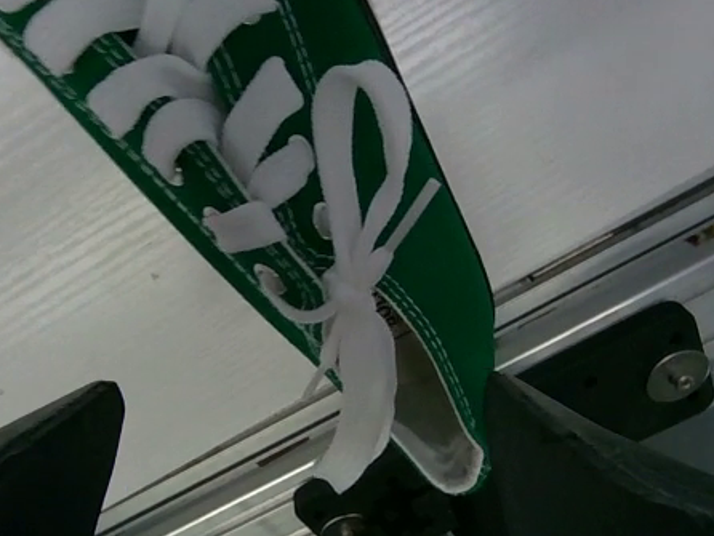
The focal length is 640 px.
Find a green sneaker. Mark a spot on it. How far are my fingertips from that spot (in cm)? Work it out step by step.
Where the fingertips would meet: pixel (301, 392), depth ~ 14.9 cm
Green sneaker: pixel (215, 50), depth ~ 13.6 cm
Forward = object depth - fingertip depth = 13.6 - 14.9 = -1.3 cm
Right of the fingertips ~ -1.8 cm
Down from the fingertips ~ -7.5 cm
Total distance = sqrt(forward**2 + right**2 + down**2) = sqrt((-1.3)**2 + (-1.8)**2 + (-7.5)**2) = 7.8 cm
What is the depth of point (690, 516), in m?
0.067
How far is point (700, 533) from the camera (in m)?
0.064
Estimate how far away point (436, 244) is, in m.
0.194
